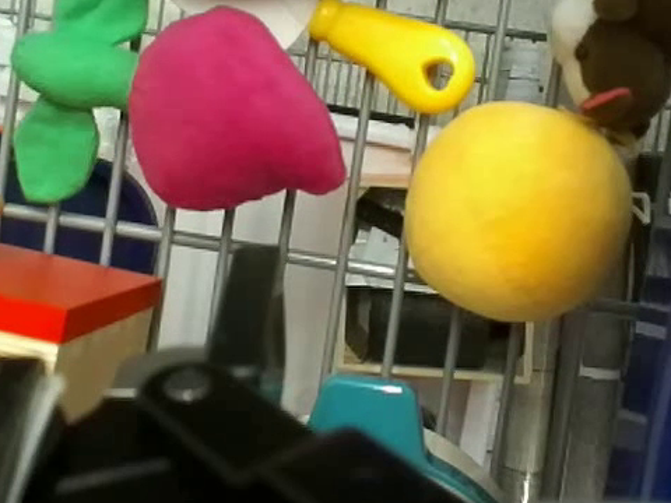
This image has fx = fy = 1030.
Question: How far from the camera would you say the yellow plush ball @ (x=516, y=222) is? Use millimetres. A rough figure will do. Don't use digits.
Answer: Two hundred eighty-four millimetres

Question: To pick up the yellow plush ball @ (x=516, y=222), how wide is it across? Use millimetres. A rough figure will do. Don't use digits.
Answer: Sixty-four millimetres

